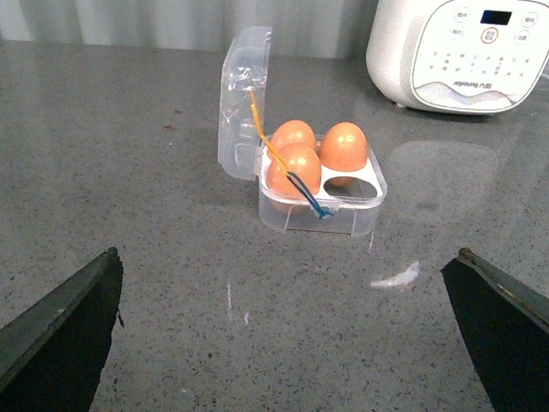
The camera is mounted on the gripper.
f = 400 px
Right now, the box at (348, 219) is 216 millimeters from the gripper tips.
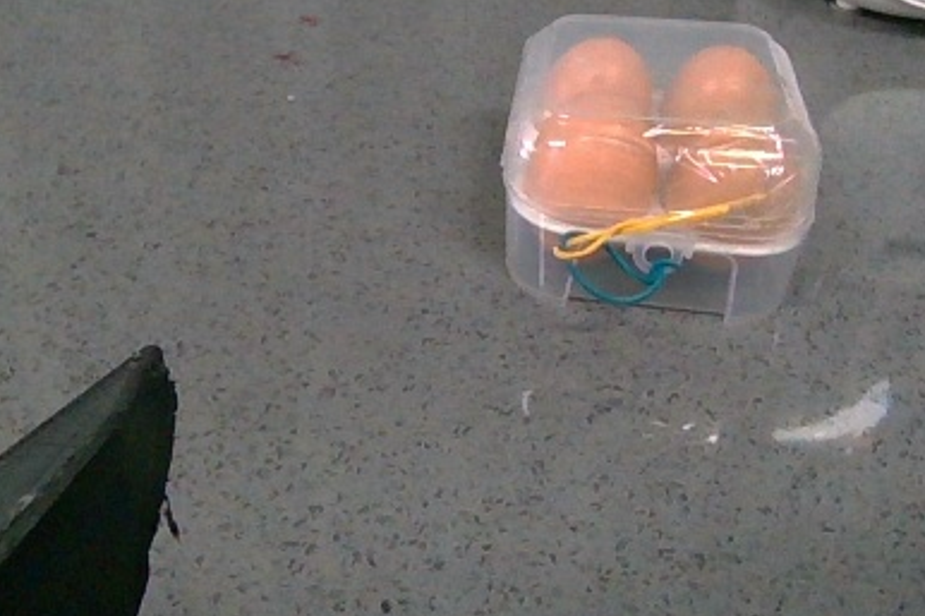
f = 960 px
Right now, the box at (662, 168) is 209 millimeters from the gripper tips.
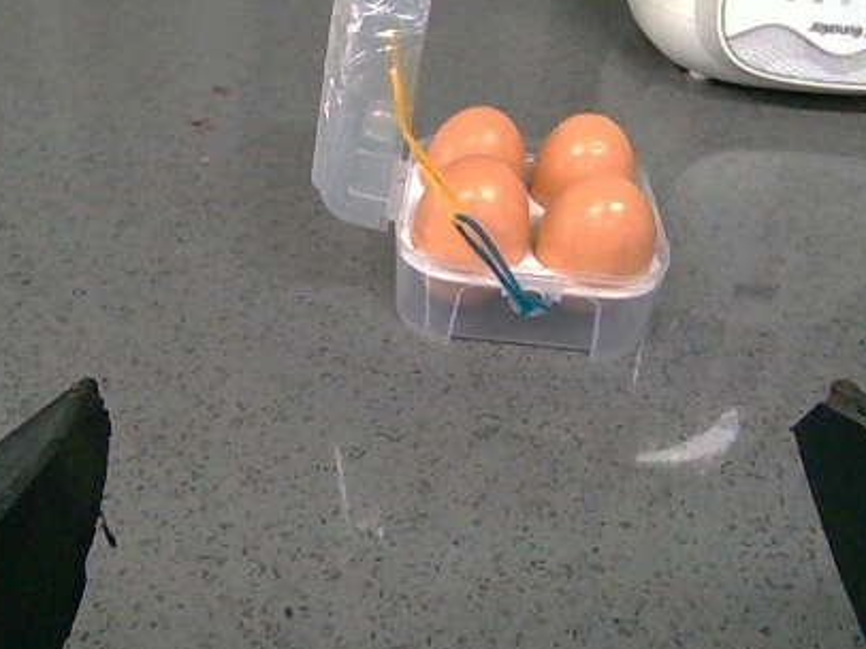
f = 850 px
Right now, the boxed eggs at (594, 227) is 204 millimeters from the gripper tips.
